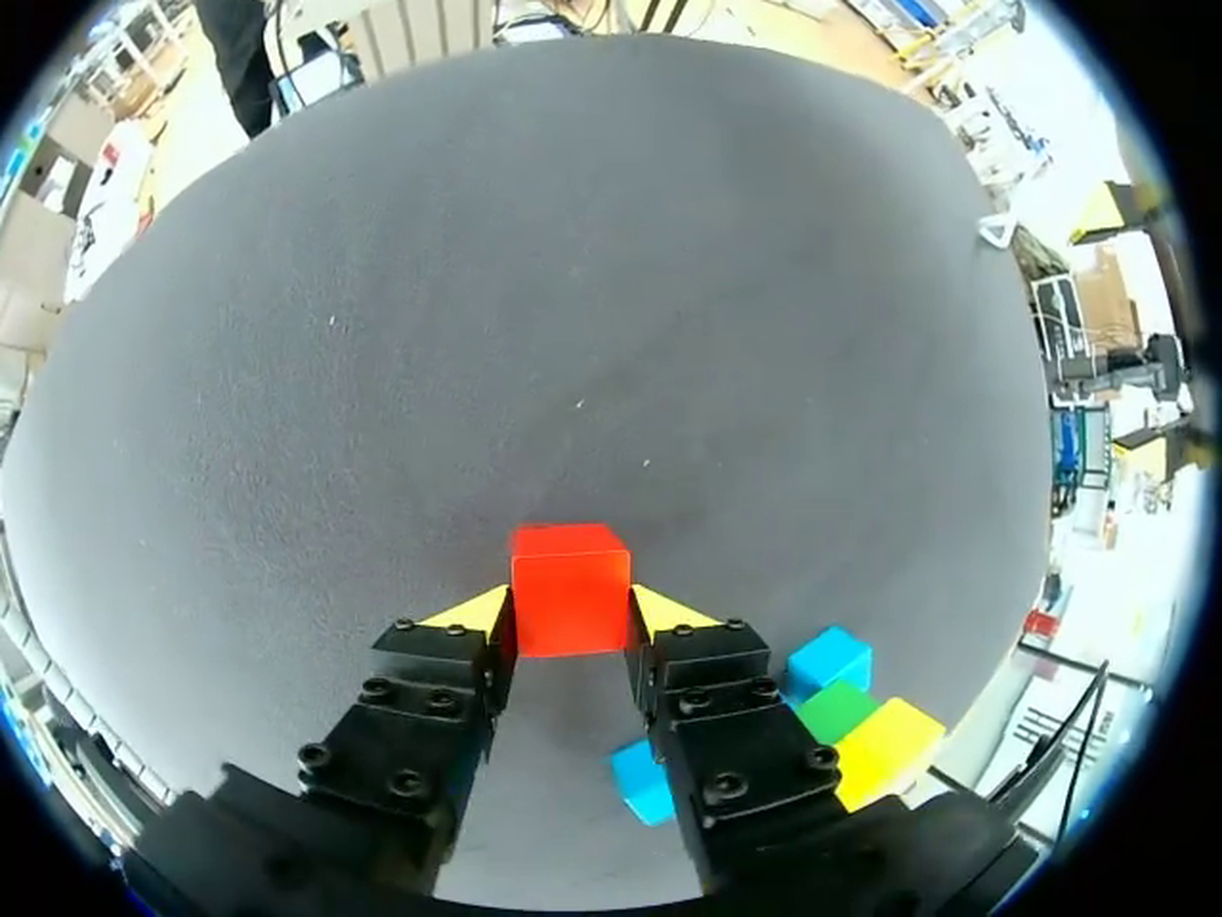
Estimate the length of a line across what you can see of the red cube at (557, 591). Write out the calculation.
True span ≈ 2.9 cm
Endpoints: (512, 591), (629, 591)
Apparent span = 629 - 512 = 117 px
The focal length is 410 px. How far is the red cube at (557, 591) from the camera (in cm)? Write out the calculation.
Distance = focal length · true span / apparent span = 410 · 2.9 / 117 = 10.2 cm
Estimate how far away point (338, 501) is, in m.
0.119
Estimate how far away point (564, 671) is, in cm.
13.3
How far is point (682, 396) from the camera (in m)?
0.138
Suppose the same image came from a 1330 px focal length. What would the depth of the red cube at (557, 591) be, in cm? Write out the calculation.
Distance = focal length · true span / apparent span = 1330 · 2.9 / 117 = 33.0 cm
